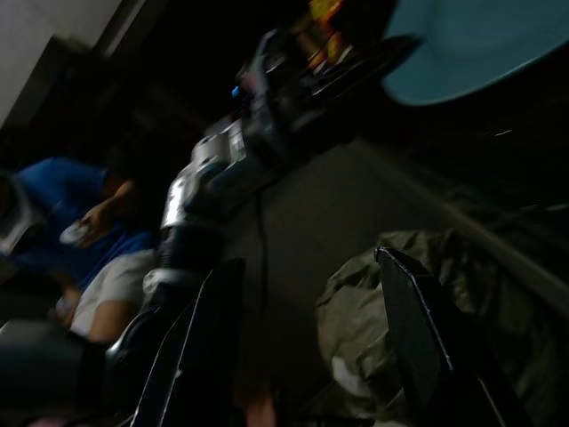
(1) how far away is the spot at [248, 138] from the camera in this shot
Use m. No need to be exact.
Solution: 0.27 m
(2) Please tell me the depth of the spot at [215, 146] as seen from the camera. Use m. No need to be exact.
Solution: 0.29 m
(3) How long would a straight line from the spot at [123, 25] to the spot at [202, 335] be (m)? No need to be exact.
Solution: 1.30 m
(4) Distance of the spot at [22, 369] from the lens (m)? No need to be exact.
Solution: 0.26 m
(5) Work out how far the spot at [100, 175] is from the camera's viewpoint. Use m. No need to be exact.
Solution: 1.13 m
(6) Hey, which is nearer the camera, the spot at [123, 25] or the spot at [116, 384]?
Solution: the spot at [116, 384]
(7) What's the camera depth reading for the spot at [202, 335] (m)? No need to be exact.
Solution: 0.07 m
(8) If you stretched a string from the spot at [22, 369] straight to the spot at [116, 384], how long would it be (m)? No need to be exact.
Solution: 0.07 m
